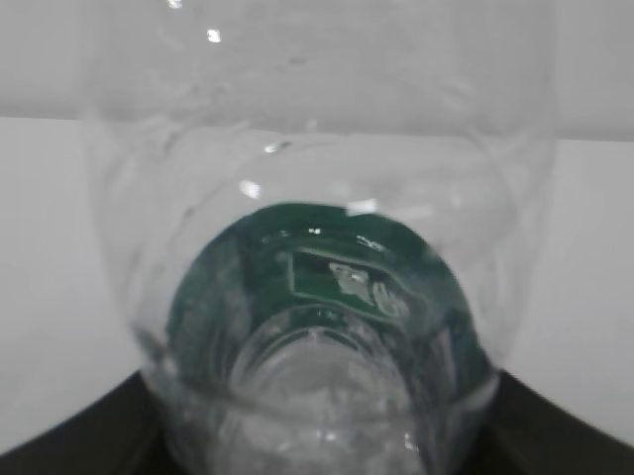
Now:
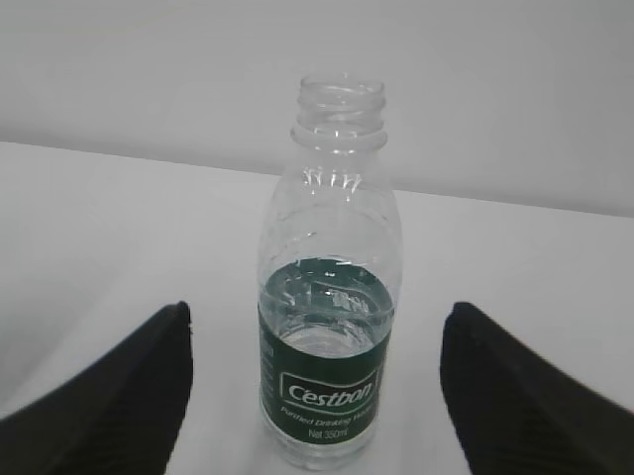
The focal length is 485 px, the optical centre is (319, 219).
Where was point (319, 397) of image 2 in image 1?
out of view
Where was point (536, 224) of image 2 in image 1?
[608, 158]
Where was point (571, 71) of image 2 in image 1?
out of view
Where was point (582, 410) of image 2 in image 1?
on the gripper
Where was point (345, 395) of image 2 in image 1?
out of view
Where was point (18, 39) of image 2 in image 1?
out of view
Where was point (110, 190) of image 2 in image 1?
[2, 157]
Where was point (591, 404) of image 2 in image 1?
on the gripper
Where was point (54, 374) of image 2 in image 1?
out of view
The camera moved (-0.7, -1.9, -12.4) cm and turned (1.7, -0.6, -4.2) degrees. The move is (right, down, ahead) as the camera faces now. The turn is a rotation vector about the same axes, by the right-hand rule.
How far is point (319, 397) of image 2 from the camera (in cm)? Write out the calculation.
Same point in image 1: out of view, so can't triangulate
Estimated depth ≈ 19.4 cm
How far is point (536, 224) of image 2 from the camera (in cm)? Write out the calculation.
Same point in image 1: (608, 158)
Lens distortion: small
With the camera's turn undone = (608, 158) rotated by (-1.7, 0.6, 4.2) degrees = (617, 194)
Shift in x = 617 − 536 = 81 px
Pixels from centre = 617 − 319 = 298 px
Depth = (focal length × move right − pixels from centre × move ahead) / shift = (485 × (-0.7) − 298 × (-12.4)) / 81 = (-339.5 − (-3695.2)) / 81 = 3355.7 / 81 = 41.4 cm
